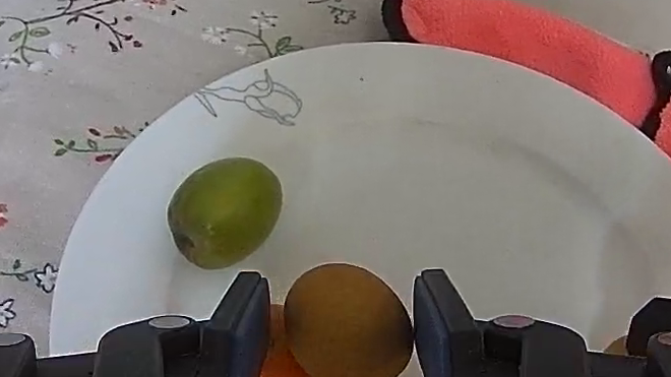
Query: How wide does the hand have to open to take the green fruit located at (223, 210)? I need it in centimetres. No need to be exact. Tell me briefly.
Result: 3 cm wide.
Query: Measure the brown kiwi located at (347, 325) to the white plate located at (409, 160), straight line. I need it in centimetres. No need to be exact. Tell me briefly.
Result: About 11 cm.
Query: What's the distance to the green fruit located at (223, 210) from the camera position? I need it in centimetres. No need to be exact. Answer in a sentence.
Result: I'd say 20 cm.
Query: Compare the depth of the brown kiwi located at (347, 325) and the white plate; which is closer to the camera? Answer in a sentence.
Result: That would be the brown kiwi.
